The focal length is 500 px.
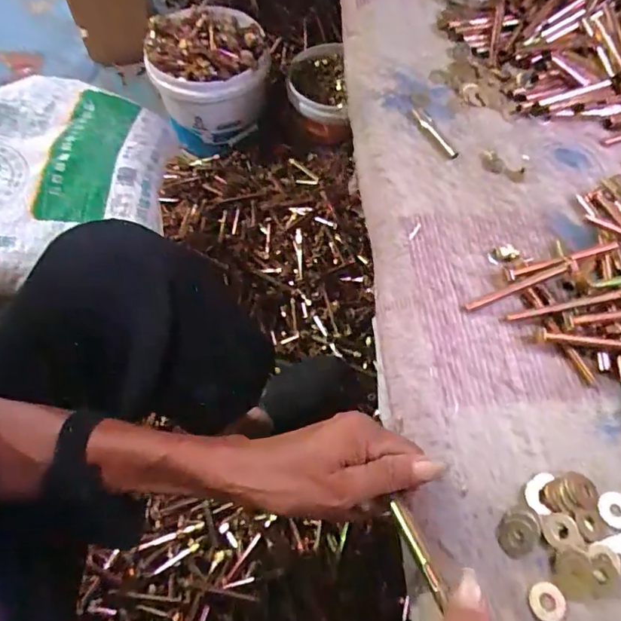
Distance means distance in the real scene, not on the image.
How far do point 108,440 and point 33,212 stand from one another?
1.739 feet

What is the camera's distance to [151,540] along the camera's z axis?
730 millimetres

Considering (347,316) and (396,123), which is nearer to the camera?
(396,123)

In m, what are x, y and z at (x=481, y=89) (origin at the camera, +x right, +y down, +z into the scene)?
(0.216, -0.279, 0.618)

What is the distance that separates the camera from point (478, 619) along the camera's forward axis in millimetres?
253

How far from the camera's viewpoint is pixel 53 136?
0.813 m

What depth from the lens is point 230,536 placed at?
0.713 m

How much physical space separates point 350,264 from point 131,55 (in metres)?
0.988

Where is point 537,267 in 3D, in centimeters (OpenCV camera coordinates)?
(21.5, -4.1, 46.6)

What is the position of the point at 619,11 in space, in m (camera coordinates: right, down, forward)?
(0.379, -0.367, 0.598)

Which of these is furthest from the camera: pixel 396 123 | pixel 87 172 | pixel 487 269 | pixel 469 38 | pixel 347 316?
pixel 347 316

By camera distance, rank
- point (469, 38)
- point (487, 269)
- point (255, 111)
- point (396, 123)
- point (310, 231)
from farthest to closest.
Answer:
1. point (255, 111)
2. point (310, 231)
3. point (469, 38)
4. point (396, 123)
5. point (487, 269)

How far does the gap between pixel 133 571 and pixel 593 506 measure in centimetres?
59.9

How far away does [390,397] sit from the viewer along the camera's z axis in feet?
1.394

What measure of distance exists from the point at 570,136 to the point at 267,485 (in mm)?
525

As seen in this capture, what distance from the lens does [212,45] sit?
1013 millimetres

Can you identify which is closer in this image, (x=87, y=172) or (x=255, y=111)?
(x=87, y=172)

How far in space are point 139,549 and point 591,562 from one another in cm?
60.2

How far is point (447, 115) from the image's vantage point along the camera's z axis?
1.986 feet

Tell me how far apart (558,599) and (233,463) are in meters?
0.246

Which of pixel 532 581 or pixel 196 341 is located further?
pixel 196 341

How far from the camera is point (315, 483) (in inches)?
12.08

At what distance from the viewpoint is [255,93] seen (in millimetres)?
1062
